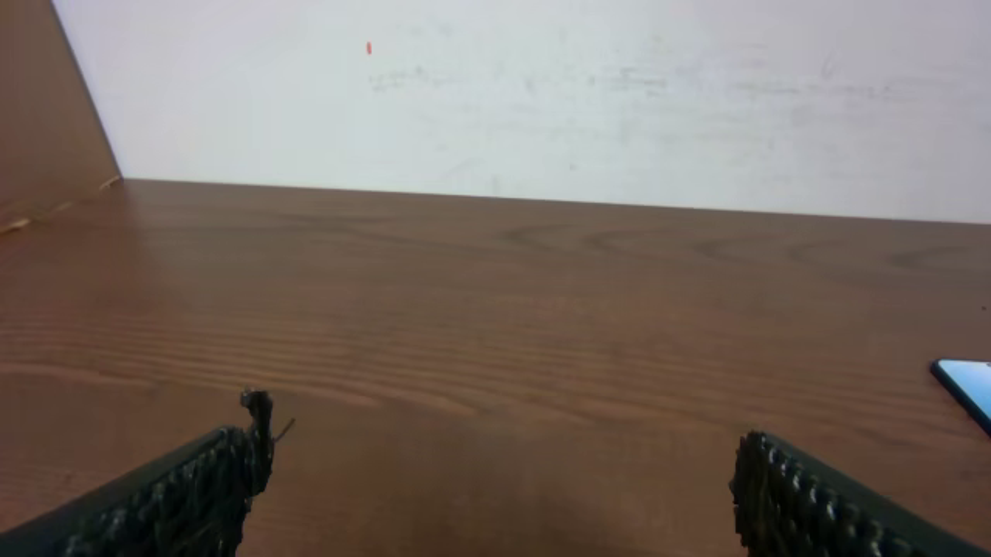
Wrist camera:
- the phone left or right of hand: right
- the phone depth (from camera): 34.7 cm
